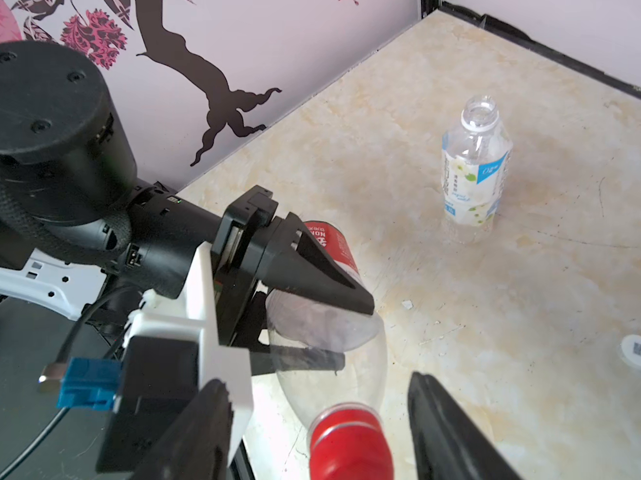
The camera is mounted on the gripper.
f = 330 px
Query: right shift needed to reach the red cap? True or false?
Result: True.
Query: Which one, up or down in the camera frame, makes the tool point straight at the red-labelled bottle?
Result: Should be down.
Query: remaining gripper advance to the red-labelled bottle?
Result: Approx. 17 mm.
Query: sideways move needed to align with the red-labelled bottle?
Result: Probably 7 mm right.
